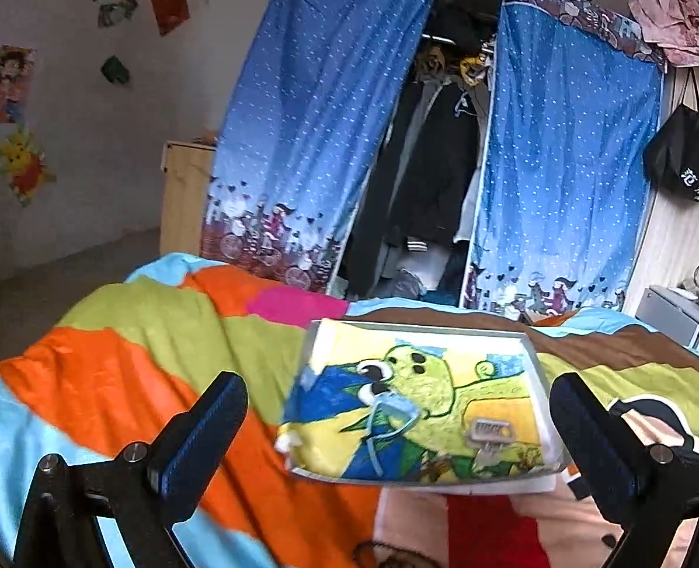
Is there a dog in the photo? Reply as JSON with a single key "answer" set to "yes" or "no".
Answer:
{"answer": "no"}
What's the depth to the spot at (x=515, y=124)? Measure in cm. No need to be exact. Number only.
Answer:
102
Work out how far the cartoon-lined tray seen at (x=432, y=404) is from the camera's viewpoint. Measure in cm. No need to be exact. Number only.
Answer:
47
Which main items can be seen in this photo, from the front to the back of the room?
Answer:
gripper fingers, tray, colourful bedding, curtains, hanging clothes
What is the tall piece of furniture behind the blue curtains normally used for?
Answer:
storing and hanging clothes
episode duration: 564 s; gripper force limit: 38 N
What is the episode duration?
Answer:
564 s
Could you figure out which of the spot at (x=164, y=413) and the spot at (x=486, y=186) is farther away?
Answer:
spot at (x=486, y=186)
